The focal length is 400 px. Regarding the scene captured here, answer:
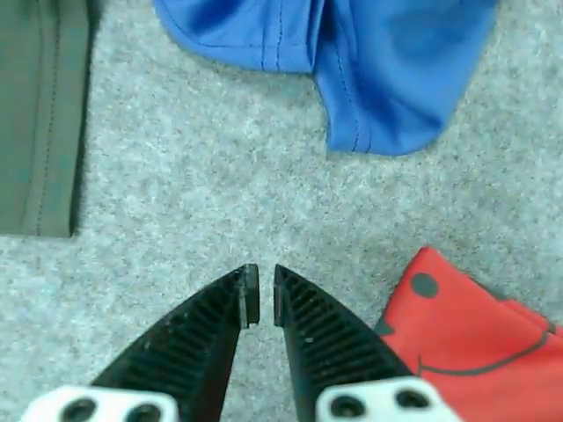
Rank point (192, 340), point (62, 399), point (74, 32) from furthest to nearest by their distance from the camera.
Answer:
point (74, 32) > point (192, 340) > point (62, 399)

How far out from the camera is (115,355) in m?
0.168

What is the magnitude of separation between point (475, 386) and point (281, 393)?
8.3 cm

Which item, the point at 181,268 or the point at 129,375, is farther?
the point at 181,268

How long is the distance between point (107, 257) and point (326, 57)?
0.118 m

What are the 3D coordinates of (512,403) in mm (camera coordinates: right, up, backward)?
(105, -85, -174)

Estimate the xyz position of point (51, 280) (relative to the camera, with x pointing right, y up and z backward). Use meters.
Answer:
(-0.089, -0.029, -0.163)

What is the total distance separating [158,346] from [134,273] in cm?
7.9

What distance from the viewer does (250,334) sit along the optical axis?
17.0 centimetres

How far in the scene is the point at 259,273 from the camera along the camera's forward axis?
0.550ft

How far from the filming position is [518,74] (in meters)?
0.167

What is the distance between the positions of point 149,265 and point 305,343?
92 millimetres

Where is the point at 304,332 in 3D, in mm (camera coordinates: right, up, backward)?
(8, -30, -97)

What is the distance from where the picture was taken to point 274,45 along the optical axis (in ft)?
0.464

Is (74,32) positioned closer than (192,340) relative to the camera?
No

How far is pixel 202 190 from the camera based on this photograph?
6.43 inches

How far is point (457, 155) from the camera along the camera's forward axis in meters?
0.168

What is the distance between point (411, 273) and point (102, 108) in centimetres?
14.2

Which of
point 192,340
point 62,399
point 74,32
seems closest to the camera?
point 62,399

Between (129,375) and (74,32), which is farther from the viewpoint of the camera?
(74,32)

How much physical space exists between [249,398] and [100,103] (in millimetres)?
137

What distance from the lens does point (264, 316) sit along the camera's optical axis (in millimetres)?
169

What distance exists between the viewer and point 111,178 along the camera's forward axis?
0.527 feet
